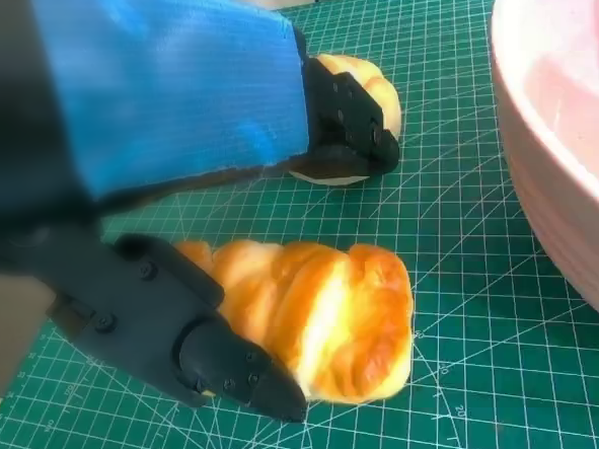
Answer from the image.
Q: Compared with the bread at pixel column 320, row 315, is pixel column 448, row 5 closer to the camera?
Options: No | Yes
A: No
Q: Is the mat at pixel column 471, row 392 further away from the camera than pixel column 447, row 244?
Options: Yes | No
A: No
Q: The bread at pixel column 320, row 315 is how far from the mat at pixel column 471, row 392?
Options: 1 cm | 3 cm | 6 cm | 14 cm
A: 6 cm
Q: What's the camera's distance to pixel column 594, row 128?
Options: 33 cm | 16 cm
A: 16 cm
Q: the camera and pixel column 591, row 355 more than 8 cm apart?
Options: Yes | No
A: Yes
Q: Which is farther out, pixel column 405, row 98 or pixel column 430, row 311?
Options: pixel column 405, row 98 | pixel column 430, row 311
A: pixel column 405, row 98
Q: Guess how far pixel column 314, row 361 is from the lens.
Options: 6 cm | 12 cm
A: 12 cm
